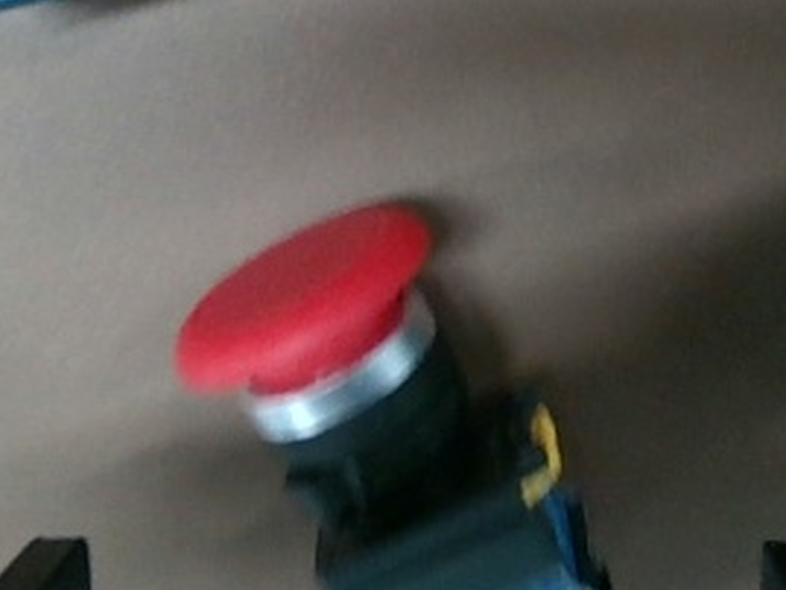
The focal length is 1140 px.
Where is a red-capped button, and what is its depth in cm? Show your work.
Position in the image: (319, 299)
Edges: (179, 372), (430, 247)
Span in the image = sqrt((430 - 179)^2 + (372 - 247)^2) = 280 px
True span: about 3.9 cm
Depth = focal length * true span / span in the image = 1140 * 3.9 / 280 = 15.9 cm
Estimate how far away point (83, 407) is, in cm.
18.2
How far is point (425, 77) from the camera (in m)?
0.172
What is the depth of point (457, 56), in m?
0.171
